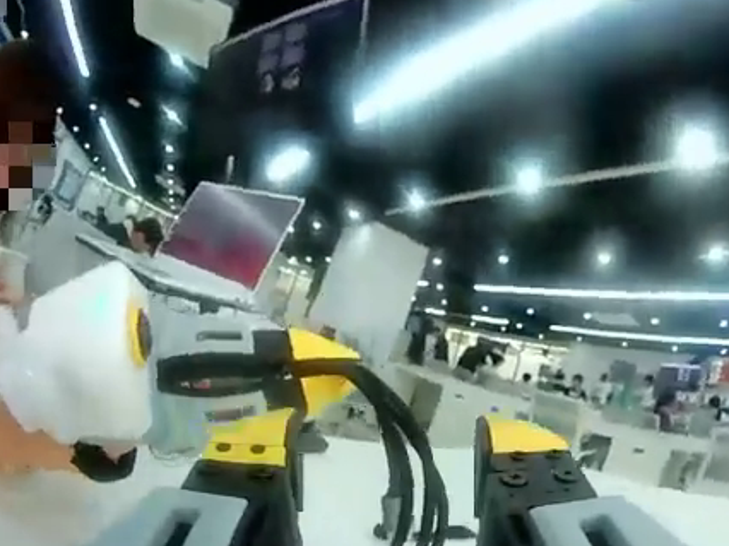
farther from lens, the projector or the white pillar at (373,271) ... The white pillar.
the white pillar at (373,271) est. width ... 1.19 m.
